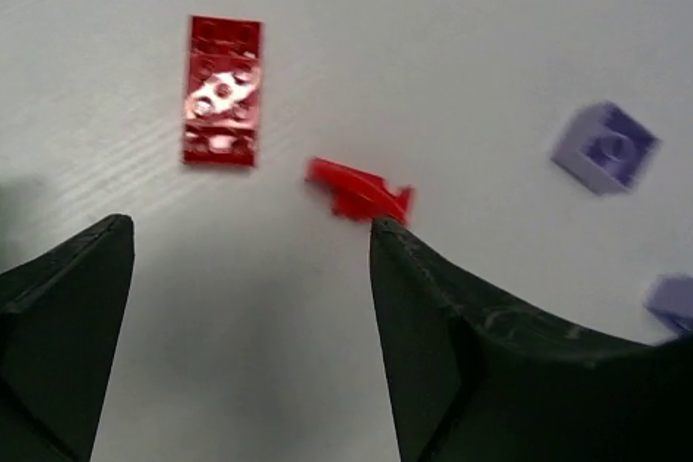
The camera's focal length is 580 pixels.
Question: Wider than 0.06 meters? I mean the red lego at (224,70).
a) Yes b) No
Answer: b

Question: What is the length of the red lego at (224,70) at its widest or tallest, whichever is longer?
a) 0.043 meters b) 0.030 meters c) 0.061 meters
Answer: c

